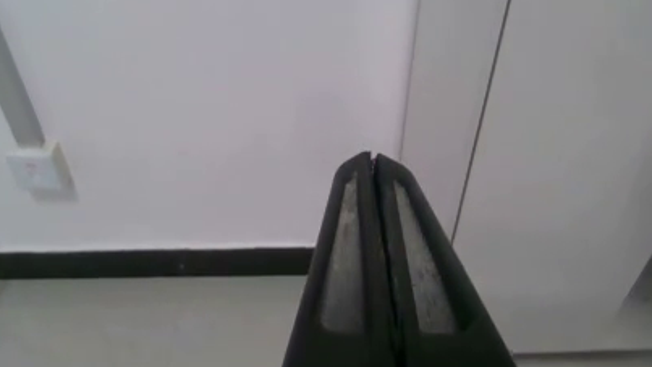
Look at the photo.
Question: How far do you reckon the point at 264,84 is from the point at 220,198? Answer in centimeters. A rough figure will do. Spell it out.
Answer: Twenty-four centimetres.

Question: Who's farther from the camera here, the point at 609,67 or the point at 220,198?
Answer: The point at 220,198.

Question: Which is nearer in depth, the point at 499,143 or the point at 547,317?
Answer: The point at 499,143.

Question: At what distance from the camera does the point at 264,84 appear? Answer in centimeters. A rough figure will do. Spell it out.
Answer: Eighty-one centimetres.

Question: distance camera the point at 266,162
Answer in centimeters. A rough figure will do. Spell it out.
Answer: Eighty-nine centimetres.

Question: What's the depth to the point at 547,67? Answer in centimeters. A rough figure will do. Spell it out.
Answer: Forty-nine centimetres.

